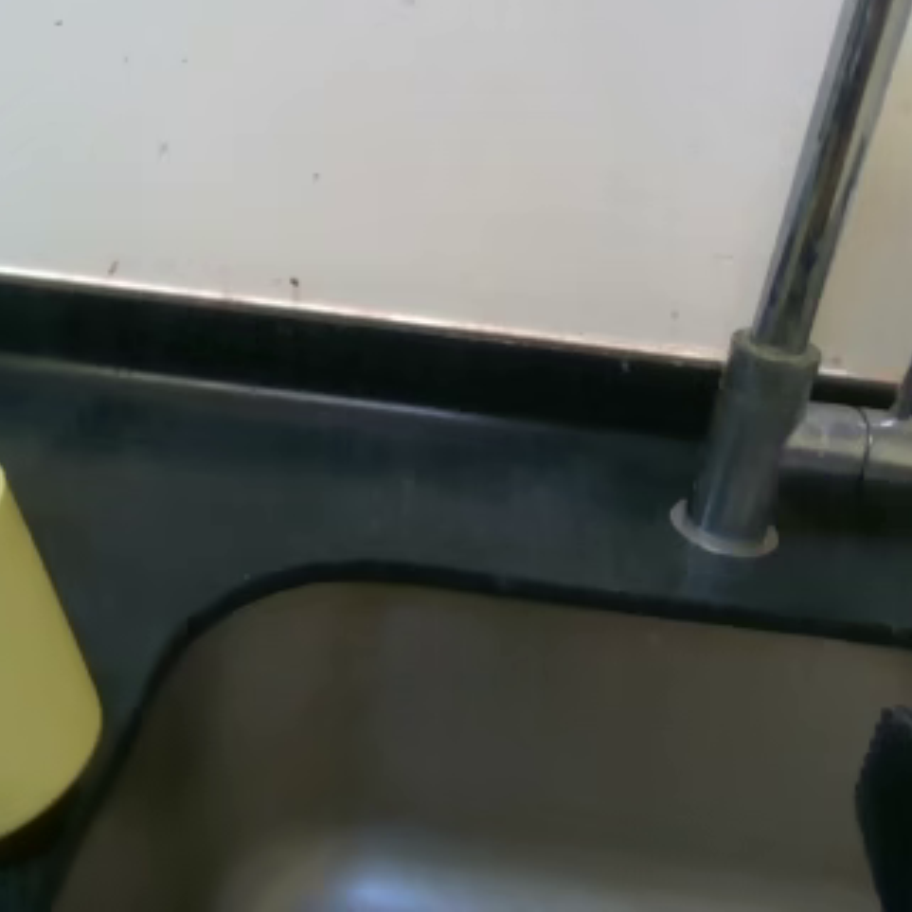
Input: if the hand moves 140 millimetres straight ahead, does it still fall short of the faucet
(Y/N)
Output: Y
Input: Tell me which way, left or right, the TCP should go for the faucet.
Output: right
